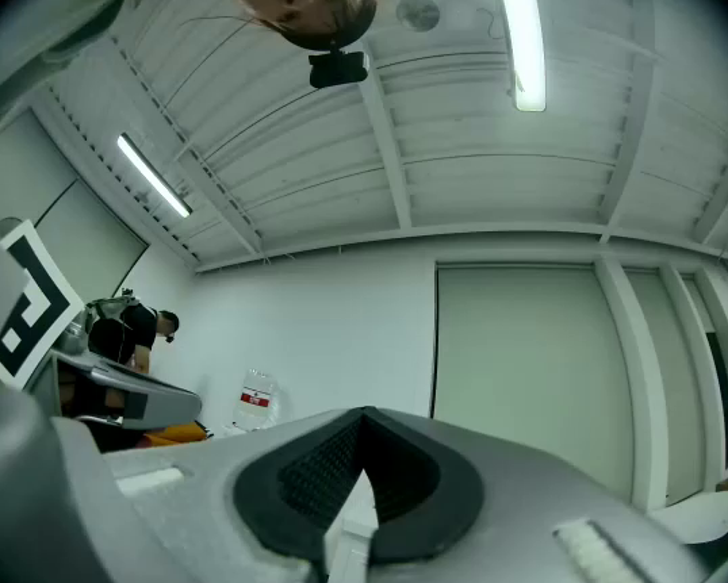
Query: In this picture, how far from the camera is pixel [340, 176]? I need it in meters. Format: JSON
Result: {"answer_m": 1.625}
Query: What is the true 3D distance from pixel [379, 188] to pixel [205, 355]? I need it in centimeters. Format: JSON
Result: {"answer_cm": 256.0}
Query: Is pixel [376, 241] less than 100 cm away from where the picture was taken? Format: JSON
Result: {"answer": false}
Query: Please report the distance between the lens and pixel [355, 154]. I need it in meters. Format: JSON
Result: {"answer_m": 1.466}
